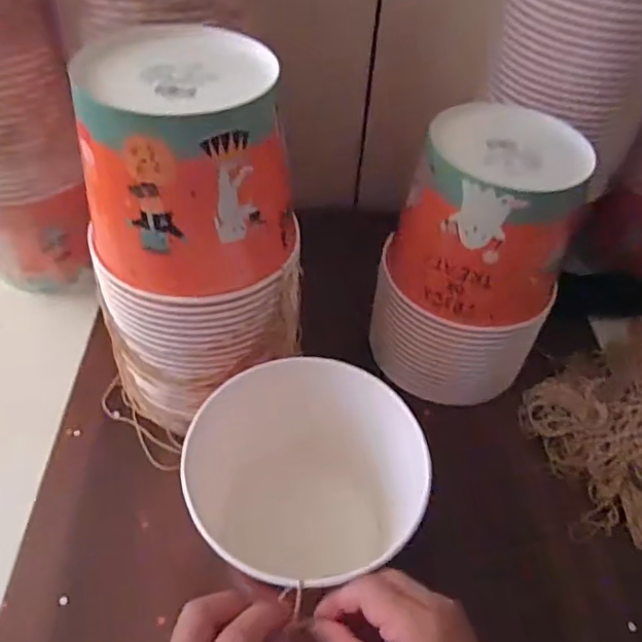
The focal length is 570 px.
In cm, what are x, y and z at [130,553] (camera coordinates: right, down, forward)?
(-15.4, 18.7, 46.3)

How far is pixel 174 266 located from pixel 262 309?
0.279ft

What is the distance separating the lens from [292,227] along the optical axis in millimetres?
448

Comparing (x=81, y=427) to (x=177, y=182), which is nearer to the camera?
(x=177, y=182)

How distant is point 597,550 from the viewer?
50.9cm

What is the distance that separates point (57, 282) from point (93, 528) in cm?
27.7

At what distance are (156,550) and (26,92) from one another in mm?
400

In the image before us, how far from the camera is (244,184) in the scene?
36.7cm

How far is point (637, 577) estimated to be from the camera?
1.602 ft

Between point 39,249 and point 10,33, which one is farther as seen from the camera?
point 39,249

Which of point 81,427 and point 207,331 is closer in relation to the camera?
point 207,331

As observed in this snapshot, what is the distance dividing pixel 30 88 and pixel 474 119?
37.6cm

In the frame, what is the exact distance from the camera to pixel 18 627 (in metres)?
0.42

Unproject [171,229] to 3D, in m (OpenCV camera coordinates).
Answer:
(-0.097, -0.059, 0.371)

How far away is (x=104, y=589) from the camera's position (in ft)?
1.45

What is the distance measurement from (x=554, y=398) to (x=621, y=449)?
0.231 feet

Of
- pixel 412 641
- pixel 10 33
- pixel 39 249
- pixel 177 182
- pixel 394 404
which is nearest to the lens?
pixel 412 641

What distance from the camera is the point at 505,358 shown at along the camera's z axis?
57.0cm

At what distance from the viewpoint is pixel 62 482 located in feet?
1.64

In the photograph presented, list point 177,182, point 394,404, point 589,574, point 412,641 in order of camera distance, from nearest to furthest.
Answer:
point 412,641 → point 177,182 → point 394,404 → point 589,574

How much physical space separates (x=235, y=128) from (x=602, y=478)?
433mm

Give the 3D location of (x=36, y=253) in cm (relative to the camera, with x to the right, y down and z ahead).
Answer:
(-29.4, -7.0, 59.4)

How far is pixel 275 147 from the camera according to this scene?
38.4cm
